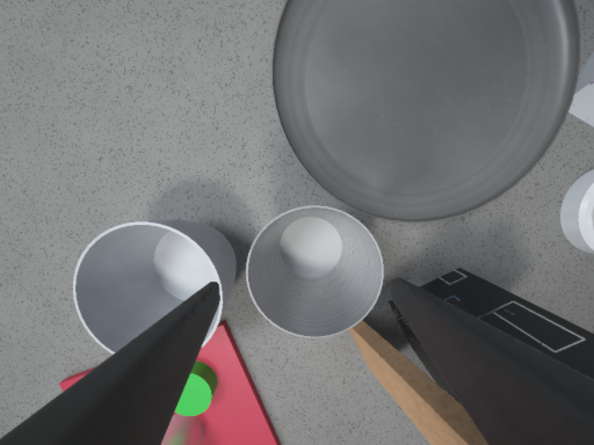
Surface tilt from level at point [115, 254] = 84 degrees
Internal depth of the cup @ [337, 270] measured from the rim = 0.08 m
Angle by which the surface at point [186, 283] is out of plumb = 90 degrees
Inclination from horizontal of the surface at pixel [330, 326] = 85 degrees
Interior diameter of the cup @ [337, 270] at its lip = 0.09 m
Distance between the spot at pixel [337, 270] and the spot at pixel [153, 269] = 0.19 m
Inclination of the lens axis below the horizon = 82 degrees
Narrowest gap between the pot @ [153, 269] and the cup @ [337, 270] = 0.02 m
